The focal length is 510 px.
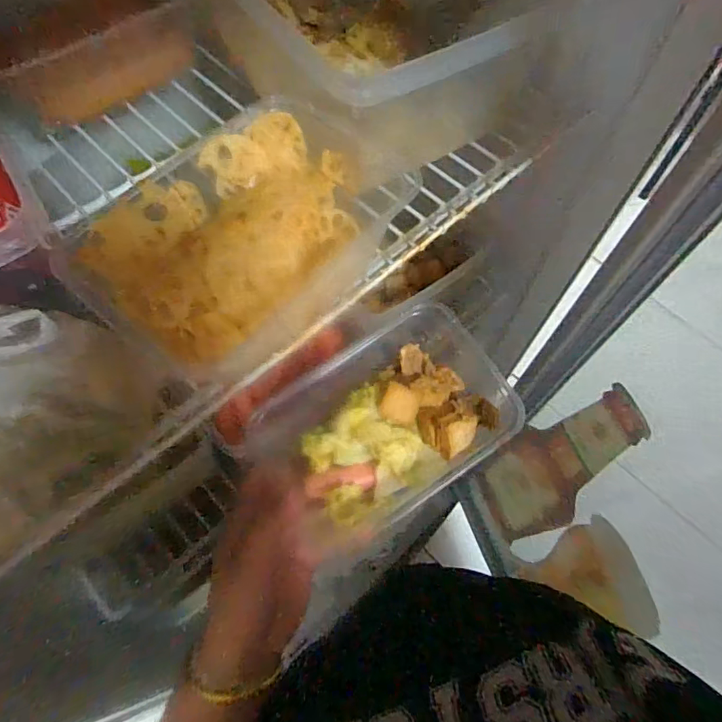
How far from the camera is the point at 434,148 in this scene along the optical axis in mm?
371

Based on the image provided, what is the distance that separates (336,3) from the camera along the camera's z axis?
0.410 meters

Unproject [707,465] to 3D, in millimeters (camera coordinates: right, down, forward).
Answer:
(387, 117, 567)

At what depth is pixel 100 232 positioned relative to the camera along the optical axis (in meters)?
0.266

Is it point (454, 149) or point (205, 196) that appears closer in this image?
point (205, 196)

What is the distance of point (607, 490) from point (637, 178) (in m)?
0.431

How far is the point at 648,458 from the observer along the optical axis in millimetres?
627

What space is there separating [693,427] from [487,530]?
723 millimetres

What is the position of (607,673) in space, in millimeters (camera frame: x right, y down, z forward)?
(155, 197, 319)

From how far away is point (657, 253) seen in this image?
449 mm

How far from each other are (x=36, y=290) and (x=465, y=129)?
11.81 inches

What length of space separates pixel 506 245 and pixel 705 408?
28.1 cm

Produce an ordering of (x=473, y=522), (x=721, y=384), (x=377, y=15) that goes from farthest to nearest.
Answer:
(x=473, y=522)
(x=721, y=384)
(x=377, y=15)

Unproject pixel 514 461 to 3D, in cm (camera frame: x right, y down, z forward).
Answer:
(28.0, 18.3, 92.4)

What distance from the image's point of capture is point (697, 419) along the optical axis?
1.862ft

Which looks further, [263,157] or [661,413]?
[661,413]

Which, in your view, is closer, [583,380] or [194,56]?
[194,56]

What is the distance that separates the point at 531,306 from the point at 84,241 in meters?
0.455

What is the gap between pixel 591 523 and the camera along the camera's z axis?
0.741m

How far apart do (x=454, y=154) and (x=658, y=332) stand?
1.215 feet

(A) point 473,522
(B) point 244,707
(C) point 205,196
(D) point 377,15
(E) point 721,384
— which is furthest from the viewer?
(A) point 473,522

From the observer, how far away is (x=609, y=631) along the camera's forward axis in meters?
0.326

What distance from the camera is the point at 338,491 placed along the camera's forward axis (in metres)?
0.352
